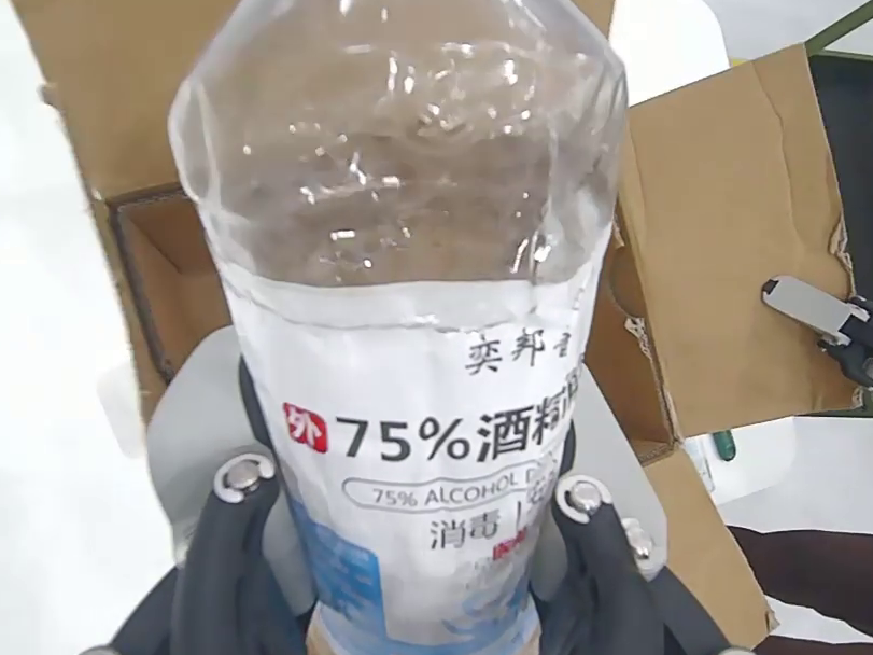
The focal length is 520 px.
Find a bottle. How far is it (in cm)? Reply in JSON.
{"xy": [399, 128], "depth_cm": 6.2}
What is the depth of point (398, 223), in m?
0.066
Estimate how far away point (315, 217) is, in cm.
6.5
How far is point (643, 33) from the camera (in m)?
0.571
